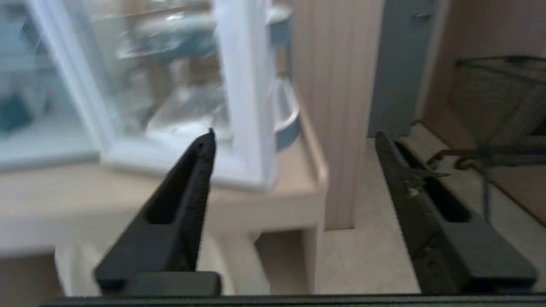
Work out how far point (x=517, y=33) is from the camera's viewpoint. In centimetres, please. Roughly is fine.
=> 148 centimetres
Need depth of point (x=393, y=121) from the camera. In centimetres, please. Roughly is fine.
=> 231 centimetres
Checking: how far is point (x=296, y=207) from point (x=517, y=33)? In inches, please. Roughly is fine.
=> 69 inches
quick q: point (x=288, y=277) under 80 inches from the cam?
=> Yep
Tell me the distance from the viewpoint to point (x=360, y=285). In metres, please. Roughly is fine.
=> 1.22 metres
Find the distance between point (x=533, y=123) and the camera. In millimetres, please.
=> 1095 millimetres
